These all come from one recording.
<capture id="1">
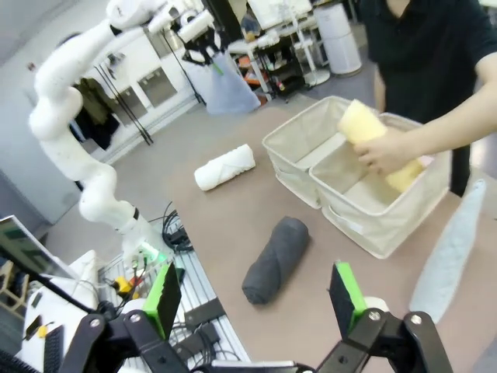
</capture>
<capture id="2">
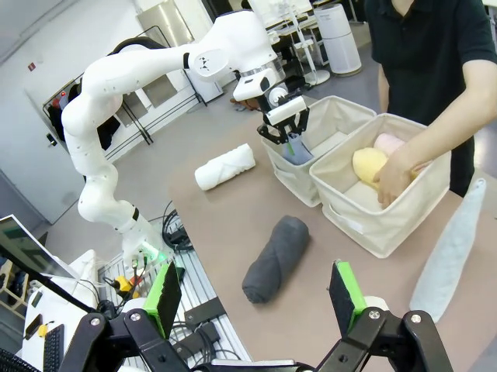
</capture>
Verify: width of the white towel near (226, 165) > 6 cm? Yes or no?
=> yes
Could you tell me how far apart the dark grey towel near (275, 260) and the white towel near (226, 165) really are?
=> about 44 cm
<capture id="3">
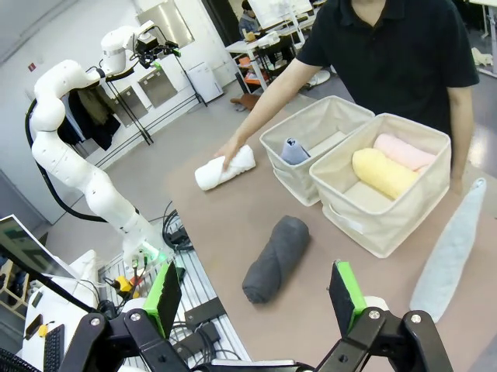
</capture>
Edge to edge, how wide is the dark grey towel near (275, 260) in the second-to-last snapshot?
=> about 8 cm
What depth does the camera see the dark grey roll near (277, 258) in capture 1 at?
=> about 58 cm
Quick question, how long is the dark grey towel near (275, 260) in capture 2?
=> about 21 cm
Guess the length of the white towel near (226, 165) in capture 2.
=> about 21 cm
